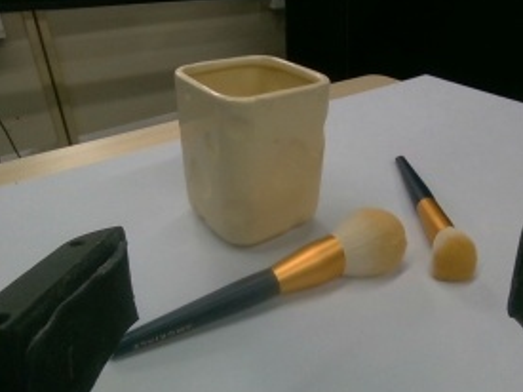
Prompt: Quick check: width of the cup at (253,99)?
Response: Around 9.4 centimeters, I'd say.

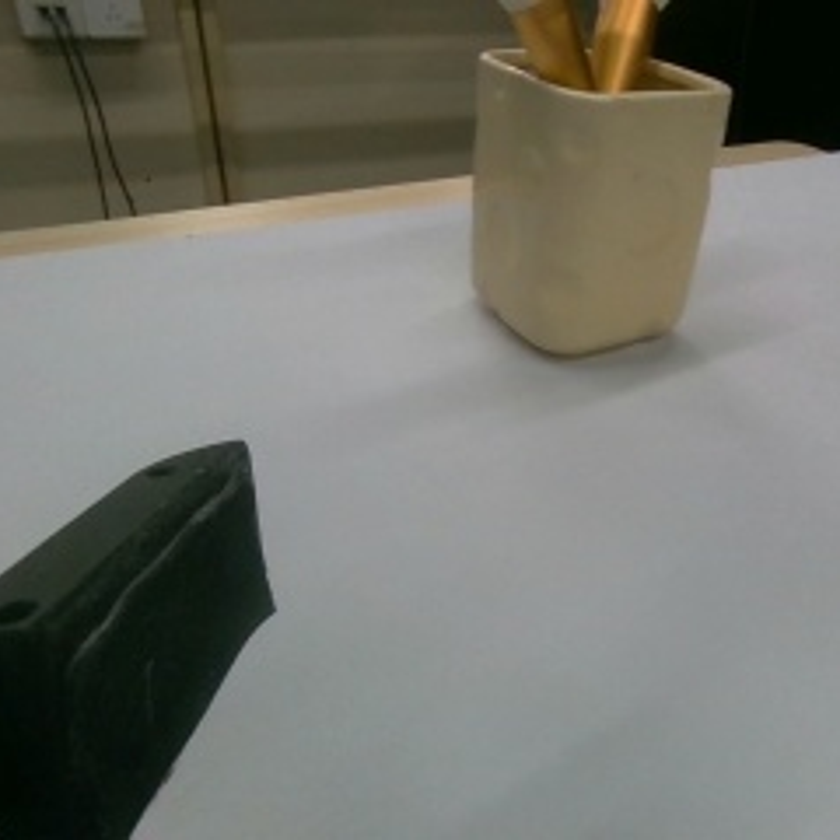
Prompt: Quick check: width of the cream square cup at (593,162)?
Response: Around 9.6 centimeters, I'd say.

